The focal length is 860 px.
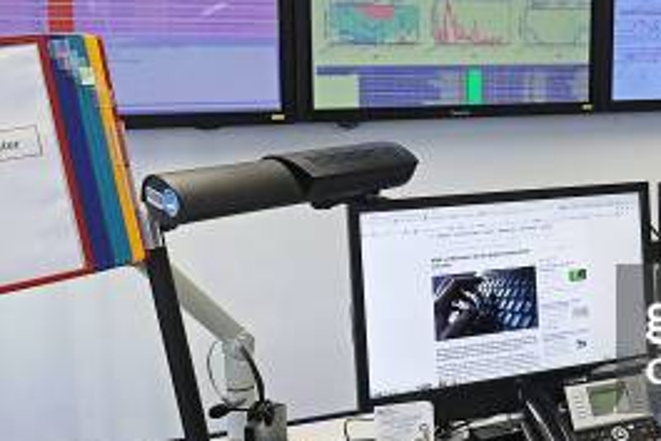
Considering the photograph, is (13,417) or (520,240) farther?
(13,417)

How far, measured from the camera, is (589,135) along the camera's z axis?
3.27m

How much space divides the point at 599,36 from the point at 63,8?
183 cm

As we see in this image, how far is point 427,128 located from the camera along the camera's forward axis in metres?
3.12

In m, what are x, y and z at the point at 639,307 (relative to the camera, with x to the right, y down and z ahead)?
(0.59, 0.17, 1.56)

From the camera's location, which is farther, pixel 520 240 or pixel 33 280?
pixel 520 240

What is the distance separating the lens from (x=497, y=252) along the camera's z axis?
4.85 feet

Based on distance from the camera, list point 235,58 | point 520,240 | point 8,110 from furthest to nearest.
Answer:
point 235,58 → point 520,240 → point 8,110

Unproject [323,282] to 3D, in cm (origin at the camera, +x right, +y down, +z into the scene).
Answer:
(-1, 22, 318)

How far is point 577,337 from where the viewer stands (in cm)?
154

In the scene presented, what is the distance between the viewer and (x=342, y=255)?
125 inches

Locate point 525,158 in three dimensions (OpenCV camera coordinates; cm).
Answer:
(75, -24, 323)

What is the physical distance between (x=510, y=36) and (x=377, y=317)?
74.0 inches

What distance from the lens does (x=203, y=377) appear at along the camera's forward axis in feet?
10.3

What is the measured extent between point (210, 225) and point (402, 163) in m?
1.81

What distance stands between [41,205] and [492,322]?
29.7 inches

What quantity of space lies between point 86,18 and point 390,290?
1725 mm

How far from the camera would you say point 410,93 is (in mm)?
2986

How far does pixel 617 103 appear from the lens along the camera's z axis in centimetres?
316

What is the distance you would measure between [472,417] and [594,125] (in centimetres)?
206

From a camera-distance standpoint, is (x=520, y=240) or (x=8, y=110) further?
(x=520, y=240)

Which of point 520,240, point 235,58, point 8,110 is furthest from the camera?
point 235,58

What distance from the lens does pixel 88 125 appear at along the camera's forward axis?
1.14m
